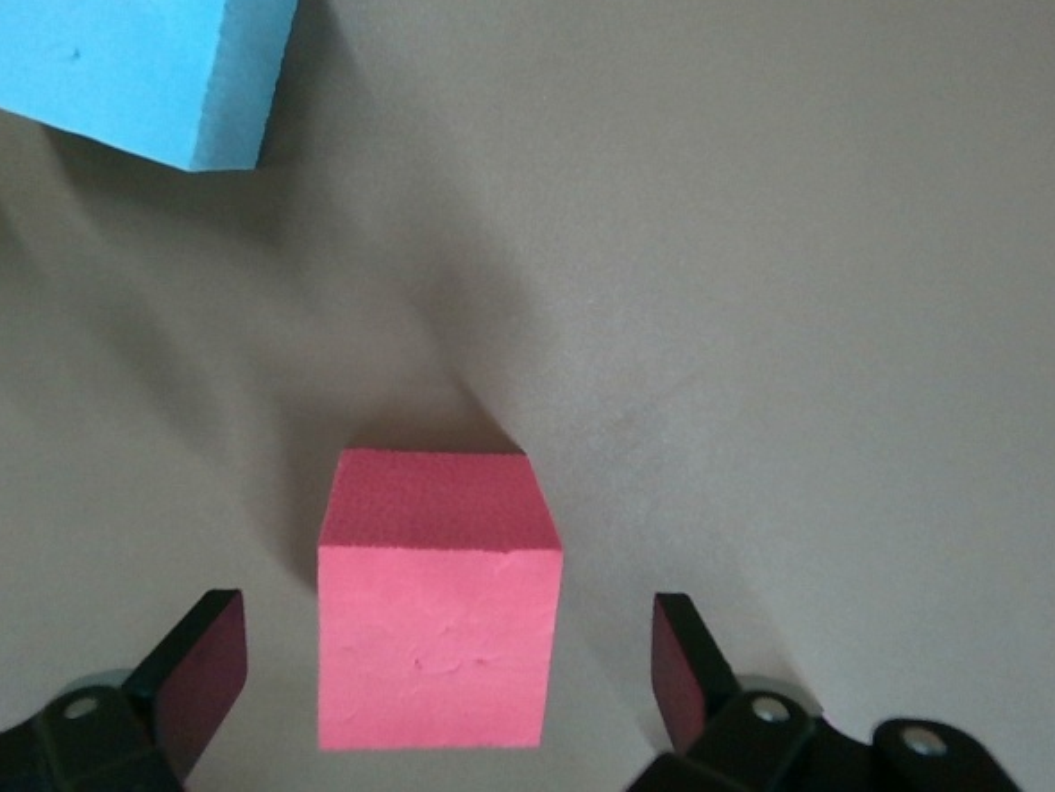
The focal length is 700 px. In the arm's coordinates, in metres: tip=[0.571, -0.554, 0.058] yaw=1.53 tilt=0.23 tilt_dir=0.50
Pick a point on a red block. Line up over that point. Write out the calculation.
Red block: at (437, 621)
Going straight down, the gripper lands at: (448, 632)
Error right in the picture ≈ -0.003 m
Error up in the picture ≈ 0.008 m
Picture right, in the arm's axes = (cos(yaw), sin(yaw)) = (cos(1.53), sin(1.53)) = (0.041, 0.999)
Picture up, in the arm's axes = (-sin(yaw), cos(yaw)) = (-0.999, 0.041)
Move = error right × picture right + error up × picture up = -0.003 × (0.041, 0.999) + 0.008 × (-0.999, 0.041) = (-0.008, -0.003) m
New position = tip + move = (0.571, -0.554) + (-0.008, -0.003) = (0.563, -0.557) m
Length of the move = √((-0.008)² + (-0.003)²) = 0.009 m
Already lined up (within 0.02 m)? 0.009 < 0.02, so yes
